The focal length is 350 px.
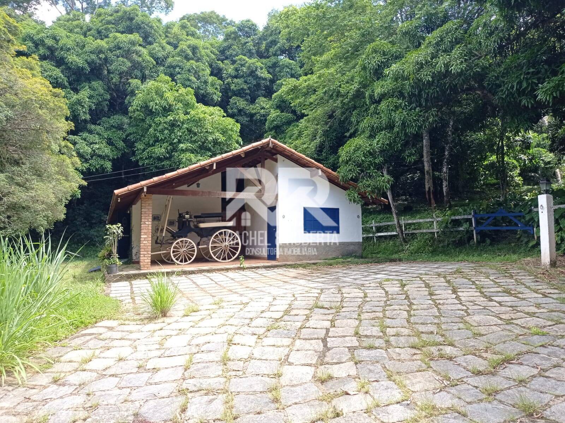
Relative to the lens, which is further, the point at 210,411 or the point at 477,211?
the point at 477,211

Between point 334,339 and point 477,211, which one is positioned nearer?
point 334,339

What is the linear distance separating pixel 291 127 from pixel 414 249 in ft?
28.1

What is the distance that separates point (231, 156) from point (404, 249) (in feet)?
19.9

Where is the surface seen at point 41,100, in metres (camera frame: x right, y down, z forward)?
(-7.32, -3.38, 10.76)

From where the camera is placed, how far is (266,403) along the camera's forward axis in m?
2.17

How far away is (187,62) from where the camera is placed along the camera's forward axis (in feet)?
58.6

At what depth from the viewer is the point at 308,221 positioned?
10.3m

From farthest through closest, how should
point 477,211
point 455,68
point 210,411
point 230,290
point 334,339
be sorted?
point 477,211, point 455,68, point 230,290, point 334,339, point 210,411

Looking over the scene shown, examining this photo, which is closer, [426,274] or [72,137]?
[426,274]

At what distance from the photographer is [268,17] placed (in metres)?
23.2

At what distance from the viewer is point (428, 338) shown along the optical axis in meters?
3.06

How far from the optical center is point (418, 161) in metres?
13.7

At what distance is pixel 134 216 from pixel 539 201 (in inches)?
432

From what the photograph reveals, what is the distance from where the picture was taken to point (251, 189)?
11.8 metres

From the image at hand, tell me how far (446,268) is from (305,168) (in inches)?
192

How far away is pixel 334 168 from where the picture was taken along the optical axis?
1437 centimetres

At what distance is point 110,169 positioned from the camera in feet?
51.2

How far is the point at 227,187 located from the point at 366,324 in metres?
9.29

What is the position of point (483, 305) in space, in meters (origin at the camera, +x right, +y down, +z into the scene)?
(2.26, 1.05, 3.97)

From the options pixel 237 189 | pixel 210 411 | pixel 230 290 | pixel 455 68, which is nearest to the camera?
pixel 210 411

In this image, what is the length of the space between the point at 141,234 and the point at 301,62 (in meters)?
16.2

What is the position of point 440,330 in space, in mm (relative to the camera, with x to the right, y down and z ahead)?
(1450, 1090, 3252)
